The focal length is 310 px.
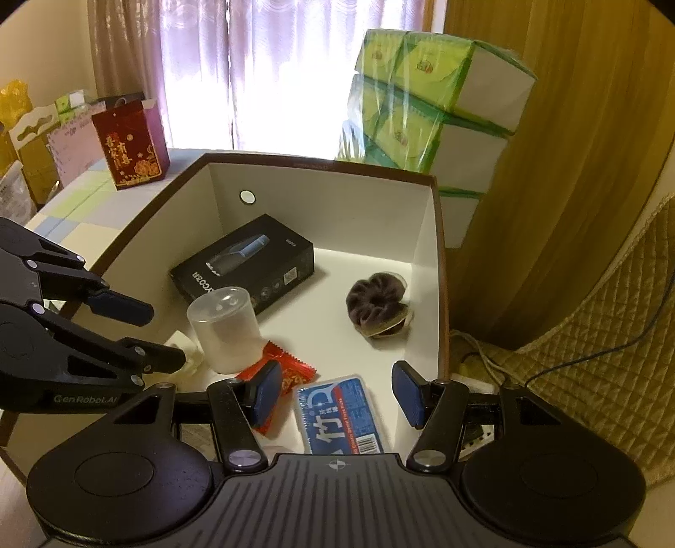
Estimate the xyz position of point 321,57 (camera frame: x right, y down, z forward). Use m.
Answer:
(-0.061, -0.972, 1.042)

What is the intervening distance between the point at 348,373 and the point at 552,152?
50.7cm

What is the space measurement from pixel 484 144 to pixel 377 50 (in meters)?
0.22

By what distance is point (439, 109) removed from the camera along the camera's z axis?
0.825 ft

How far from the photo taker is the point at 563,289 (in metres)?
0.62

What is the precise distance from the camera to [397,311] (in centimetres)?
26.4

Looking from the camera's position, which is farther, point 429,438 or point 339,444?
point 339,444

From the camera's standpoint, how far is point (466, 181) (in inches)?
12.09

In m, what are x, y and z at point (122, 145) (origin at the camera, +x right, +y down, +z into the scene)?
(-0.368, -0.253, 0.408)

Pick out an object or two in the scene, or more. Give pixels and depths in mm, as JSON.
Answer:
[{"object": "cup", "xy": [224, 327], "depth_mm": 224}, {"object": "red gift bag", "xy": [131, 146], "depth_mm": 418}, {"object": "blue case", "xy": [340, 415], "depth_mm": 213}]

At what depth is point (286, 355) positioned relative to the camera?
0.27 metres

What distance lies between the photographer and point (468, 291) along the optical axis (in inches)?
27.46

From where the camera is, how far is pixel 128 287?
0.745 ft

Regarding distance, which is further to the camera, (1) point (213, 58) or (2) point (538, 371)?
(1) point (213, 58)

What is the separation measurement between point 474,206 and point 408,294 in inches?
5.26

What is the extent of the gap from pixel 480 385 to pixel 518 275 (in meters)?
0.27

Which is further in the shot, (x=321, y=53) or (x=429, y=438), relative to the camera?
(x=321, y=53)

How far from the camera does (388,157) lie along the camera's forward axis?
34.8 cm
